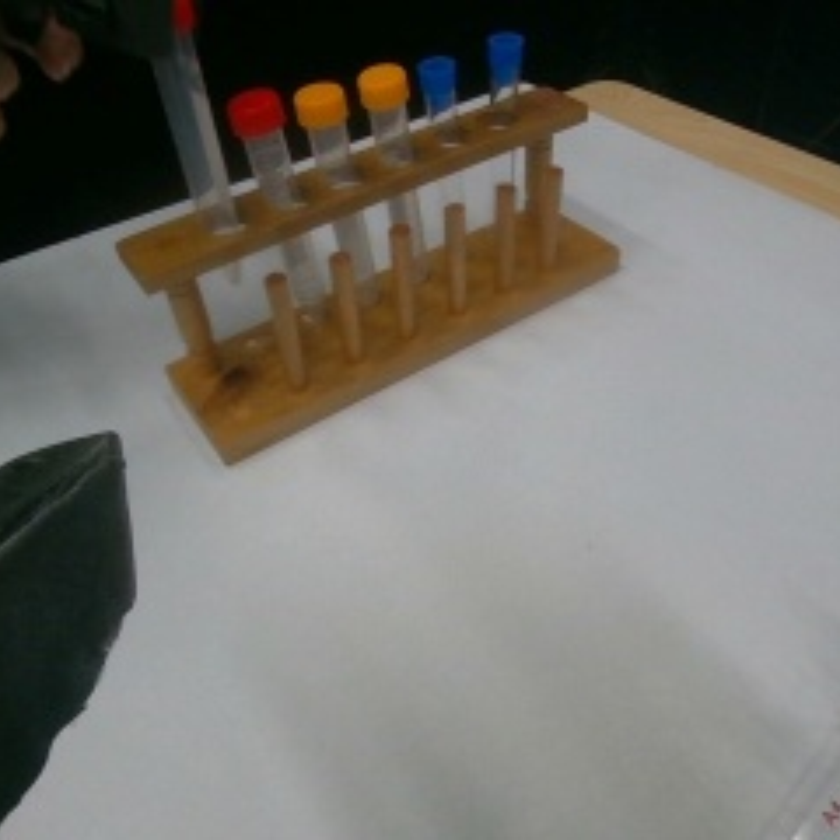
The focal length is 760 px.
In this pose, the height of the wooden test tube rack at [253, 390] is 0.085 m.
